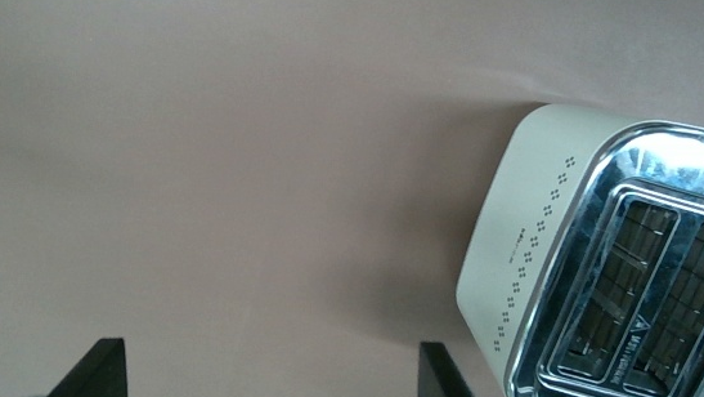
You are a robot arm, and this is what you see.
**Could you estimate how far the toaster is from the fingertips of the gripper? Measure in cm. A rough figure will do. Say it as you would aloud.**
twenty-nine centimetres

